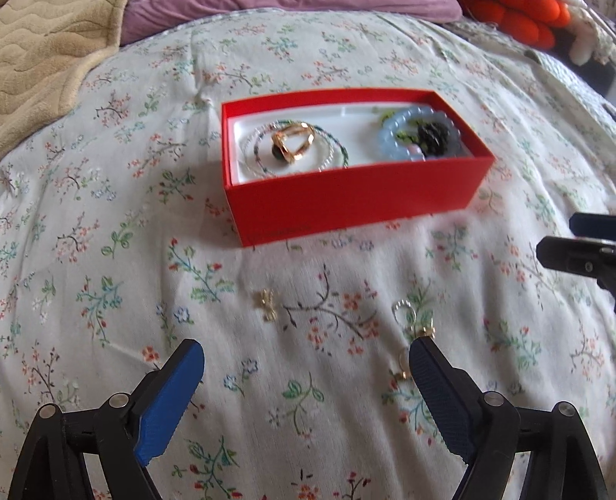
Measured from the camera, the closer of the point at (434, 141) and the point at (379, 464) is the point at (379, 464).
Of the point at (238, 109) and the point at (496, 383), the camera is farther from the point at (238, 109).
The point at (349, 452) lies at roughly 0.12 m from the camera.
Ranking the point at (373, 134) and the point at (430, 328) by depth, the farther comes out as the point at (373, 134).
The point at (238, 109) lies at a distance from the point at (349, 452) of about 0.24 m.
